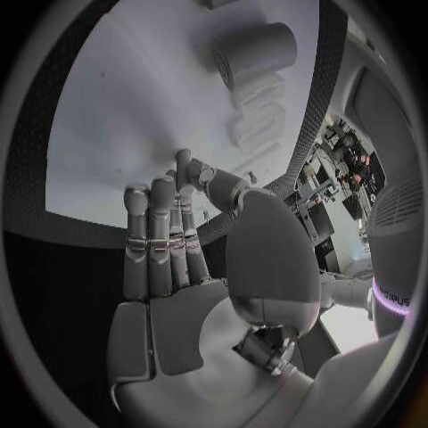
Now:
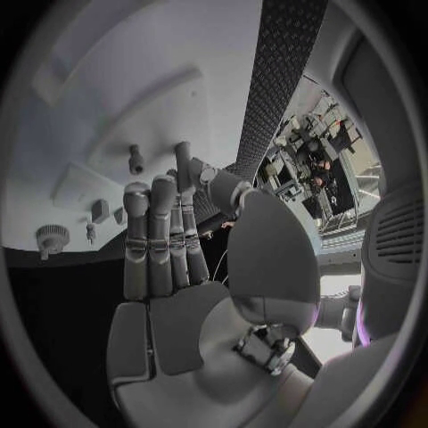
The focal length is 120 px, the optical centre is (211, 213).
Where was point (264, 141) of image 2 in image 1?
[305, 151]
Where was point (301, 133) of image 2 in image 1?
[336, 129]
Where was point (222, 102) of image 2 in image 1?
[286, 138]
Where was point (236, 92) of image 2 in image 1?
[293, 131]
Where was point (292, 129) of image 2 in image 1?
[326, 126]
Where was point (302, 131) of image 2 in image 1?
[336, 127]
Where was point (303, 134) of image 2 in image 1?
[338, 130]
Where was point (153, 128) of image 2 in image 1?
[258, 153]
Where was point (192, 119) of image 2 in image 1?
[273, 148]
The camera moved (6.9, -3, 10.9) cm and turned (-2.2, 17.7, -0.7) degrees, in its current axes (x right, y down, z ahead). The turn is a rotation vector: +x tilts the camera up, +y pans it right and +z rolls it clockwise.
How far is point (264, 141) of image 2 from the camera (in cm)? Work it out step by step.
In image 1: (305, 151)
Lens distortion: too large to triangulate
Depth by eye: about 21.1 cm
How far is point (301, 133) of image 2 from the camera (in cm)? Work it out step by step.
In image 1: (336, 129)
Lens distortion: too large to triangulate
Depth by eye: about 185.4 cm
